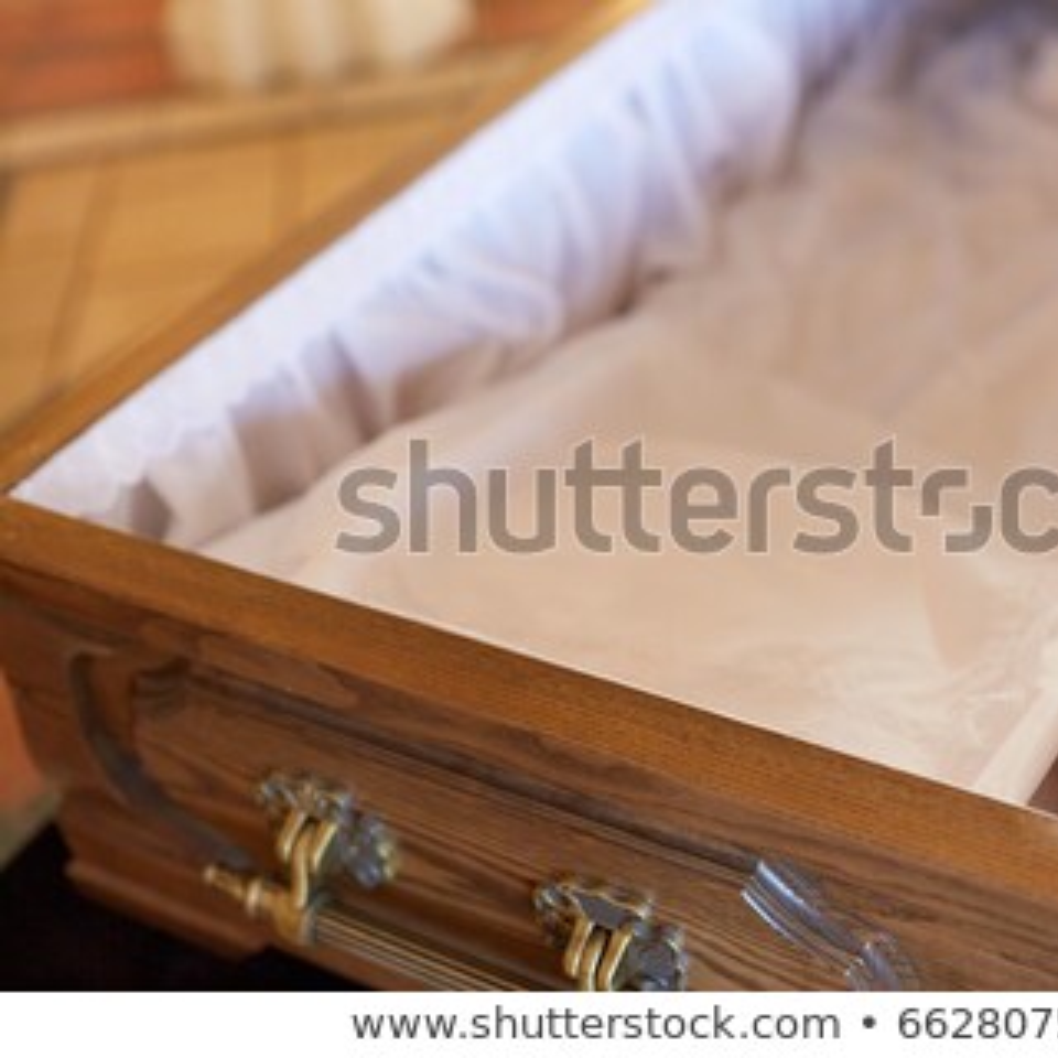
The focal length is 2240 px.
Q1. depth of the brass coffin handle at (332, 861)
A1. 95.6cm

